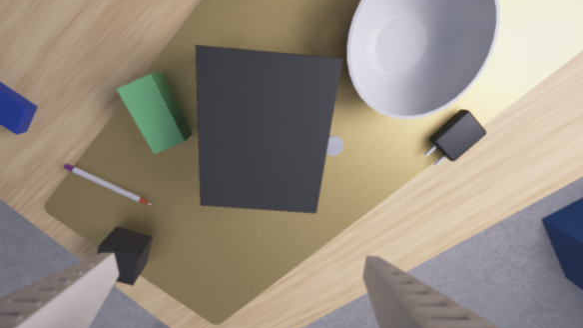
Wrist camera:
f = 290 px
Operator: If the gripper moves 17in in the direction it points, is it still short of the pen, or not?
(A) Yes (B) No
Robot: B
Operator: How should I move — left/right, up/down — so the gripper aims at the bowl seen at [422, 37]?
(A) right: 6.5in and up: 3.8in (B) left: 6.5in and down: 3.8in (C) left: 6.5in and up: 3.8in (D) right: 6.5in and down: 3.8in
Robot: A
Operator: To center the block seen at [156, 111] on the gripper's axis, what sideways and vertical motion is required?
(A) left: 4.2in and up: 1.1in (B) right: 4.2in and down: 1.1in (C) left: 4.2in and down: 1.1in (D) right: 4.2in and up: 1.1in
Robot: A
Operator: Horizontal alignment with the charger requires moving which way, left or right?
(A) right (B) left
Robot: A
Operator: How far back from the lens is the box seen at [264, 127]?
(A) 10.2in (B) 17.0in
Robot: A
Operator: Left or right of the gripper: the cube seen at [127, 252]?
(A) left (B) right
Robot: A
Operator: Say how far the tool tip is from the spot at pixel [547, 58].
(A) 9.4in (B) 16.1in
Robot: B
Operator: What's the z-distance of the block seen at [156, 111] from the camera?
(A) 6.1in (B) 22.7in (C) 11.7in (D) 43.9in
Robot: C
